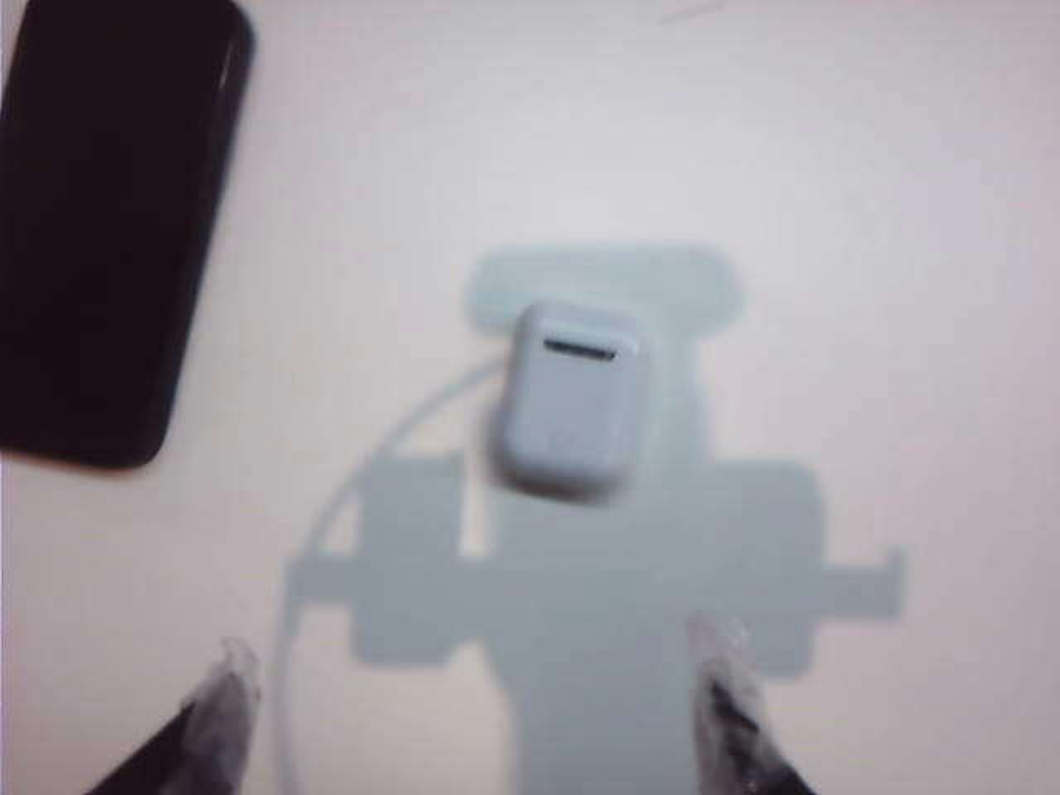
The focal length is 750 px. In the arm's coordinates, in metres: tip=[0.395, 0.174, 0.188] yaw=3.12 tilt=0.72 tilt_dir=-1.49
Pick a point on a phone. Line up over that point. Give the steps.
Phone: pixel (115, 217)
Going straight down, the gripper lands at: (557, 587)
Gap right in the image ≈ -0.150 m
Gap up in the image ≈ 0.120 m
Image right, in the arm's axes = (cos(yaw), sin(yaw)) = (cos(3.12), sin(3.12)) = (-1.000, 0.022)
Image up, in the arm's axes = (-sin(yaw), cos(yaw)) = (-0.022, -1.000)
Move = gap right × image right + gap up × image up = -0.150 × (-1.000, 0.022) + 0.120 × (-0.022, -1.000) = (0.147, -0.123) m
New position = tip + move = (0.395, 0.174) + (0.147, -0.123) = (0.542, 0.051) m
Length of the move = √(0.147² + (-0.123)²) = 0.192 m
Already lined up (within 0.02 m)? 0.192 ≥ 0.02, so no
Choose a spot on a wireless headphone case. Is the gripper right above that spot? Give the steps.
Wireless headphone case: pixel (572, 399)
Going straight down, the gripper lands at: (557, 587)
Gap right in the image ≈ 0.006 m
Gap up in the image ≈ 0.057 m
Image right, in the arm's axes = (cos(yaw), sin(yaw)) = (cos(3.12), sin(3.12)) = (-1.000, 0.022)
Image up, in the arm's axes = (-sin(yaw), cos(yaw)) = (-0.022, -1.000)
Move = gap right × image right + gap up × image up = 0.006 × (-1.000, 0.022) + 0.057 × (-0.022, -1.000) = (-0.007, -0.057) m
New position = tip + move = (0.395, 0.174) + (-0.007, -0.057) = (0.388, 0.117) m
Length of the move = √((-0.007)² + (-0.057)²) = 0.057 m
Lined up (within 0.02 m)? 0.057 ≥ 0.02, so no
